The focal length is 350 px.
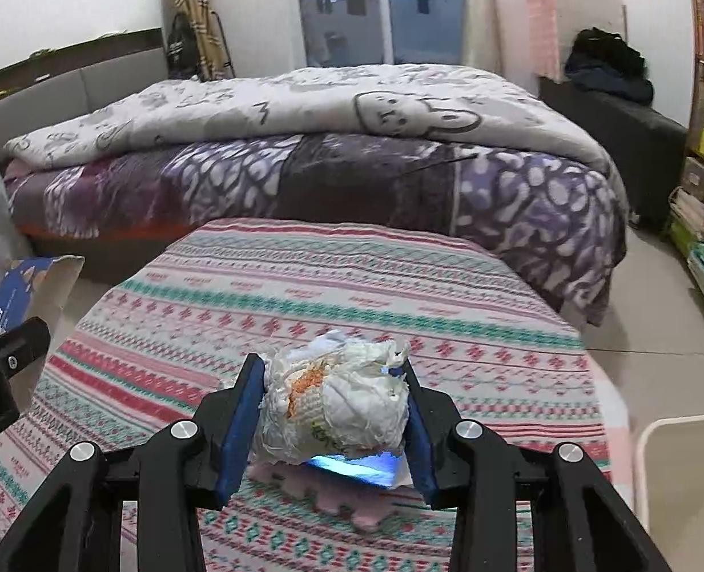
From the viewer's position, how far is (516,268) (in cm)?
48.0

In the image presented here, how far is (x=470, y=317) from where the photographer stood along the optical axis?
344 mm

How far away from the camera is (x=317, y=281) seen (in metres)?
0.395

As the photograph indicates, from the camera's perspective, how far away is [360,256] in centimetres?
42.9

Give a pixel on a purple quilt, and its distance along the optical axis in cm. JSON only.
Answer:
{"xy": [305, 161], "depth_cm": 51.9}

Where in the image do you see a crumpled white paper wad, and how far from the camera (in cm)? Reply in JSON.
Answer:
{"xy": [334, 407], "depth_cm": 9.2}

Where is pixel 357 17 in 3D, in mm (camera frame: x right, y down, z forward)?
(74, -1899, 1974)

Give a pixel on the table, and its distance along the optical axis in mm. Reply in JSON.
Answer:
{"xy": [329, 293], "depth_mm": 377}

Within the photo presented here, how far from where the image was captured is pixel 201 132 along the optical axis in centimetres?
63.5

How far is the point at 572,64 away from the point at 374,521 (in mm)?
1906

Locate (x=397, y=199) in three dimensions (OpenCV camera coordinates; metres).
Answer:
(0.065, -0.122, 0.487)

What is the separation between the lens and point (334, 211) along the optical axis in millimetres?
511

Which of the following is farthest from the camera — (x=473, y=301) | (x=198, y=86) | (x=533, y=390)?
(x=198, y=86)

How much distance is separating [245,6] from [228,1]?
0.165 m

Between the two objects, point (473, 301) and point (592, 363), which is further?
point (473, 301)

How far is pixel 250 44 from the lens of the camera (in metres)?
2.158

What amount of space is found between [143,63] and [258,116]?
1847 mm

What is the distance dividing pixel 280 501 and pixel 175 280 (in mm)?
313

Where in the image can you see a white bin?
[699, 509]

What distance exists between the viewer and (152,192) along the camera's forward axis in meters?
0.590

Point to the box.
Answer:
(8, 303)

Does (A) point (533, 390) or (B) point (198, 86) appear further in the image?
(B) point (198, 86)
